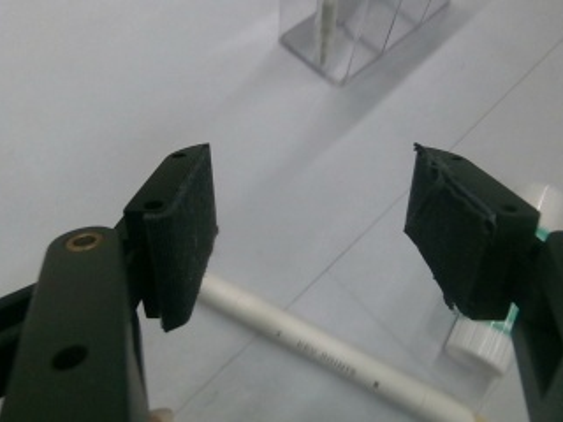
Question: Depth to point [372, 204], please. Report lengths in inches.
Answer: 8.3 inches

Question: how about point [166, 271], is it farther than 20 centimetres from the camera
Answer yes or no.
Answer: no

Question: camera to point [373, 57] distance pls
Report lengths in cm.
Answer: 25.2 centimetres

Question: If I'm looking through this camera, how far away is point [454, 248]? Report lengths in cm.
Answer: 9.0 centimetres

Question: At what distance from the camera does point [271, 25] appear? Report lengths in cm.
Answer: 26.3 centimetres

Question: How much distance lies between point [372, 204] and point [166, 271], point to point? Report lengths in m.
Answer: 0.149 metres

